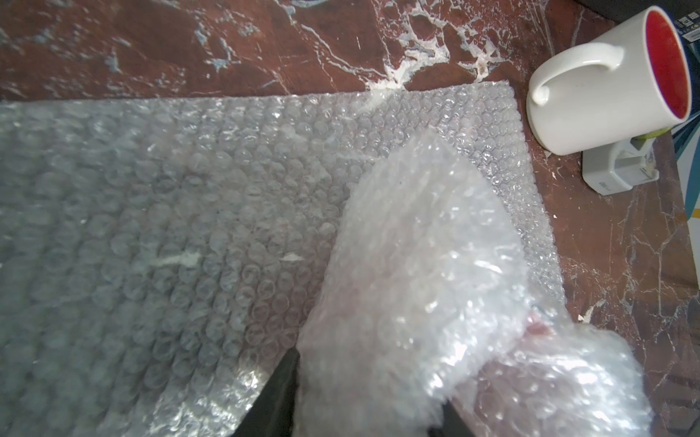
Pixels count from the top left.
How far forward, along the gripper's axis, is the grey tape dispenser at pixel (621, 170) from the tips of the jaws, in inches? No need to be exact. About 7 in.
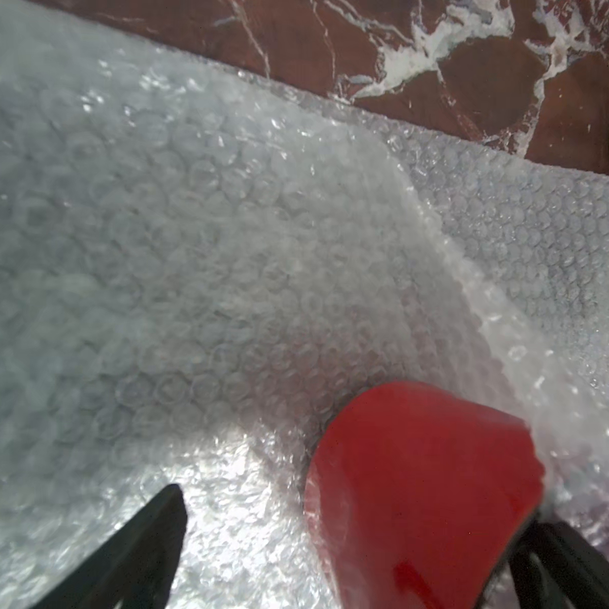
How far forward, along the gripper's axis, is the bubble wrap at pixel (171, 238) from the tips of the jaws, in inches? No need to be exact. About 2 in.
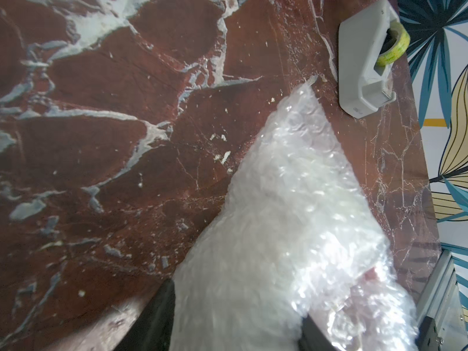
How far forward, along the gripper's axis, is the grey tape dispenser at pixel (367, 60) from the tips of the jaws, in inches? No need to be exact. About 8 in.
